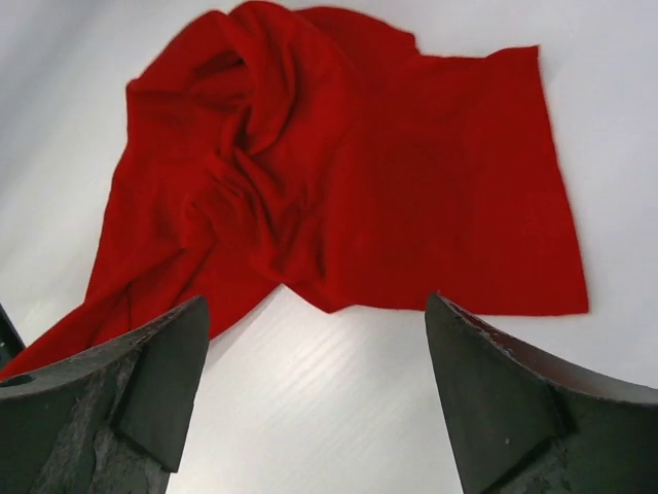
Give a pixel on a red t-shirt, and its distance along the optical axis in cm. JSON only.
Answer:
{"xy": [339, 175], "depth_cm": 27.5}

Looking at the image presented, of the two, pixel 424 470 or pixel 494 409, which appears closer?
pixel 494 409

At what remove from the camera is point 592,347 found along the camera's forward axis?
22.3 centimetres

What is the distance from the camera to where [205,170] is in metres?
0.305

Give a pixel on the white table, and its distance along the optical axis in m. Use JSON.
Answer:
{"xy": [339, 422], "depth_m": 0.259}

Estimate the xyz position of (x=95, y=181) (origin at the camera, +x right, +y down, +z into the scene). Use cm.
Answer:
(-19.9, -5.9, 34.0)

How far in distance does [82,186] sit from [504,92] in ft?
1.111

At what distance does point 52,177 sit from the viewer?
355 mm

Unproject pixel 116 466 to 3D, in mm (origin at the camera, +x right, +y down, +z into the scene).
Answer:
(-43, 44, 80)

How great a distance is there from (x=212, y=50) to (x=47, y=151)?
19.0cm

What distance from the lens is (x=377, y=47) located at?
0.911 ft

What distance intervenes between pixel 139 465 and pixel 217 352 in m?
0.204

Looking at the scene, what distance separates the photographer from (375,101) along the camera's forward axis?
0.899 feet

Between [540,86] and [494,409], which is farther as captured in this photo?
[540,86]

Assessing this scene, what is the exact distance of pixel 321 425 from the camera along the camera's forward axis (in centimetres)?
26.2

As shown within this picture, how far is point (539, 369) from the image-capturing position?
82 mm

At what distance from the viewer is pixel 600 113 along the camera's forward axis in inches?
9.24

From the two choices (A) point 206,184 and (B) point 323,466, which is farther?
(A) point 206,184

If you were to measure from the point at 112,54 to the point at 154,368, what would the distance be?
0.356 meters
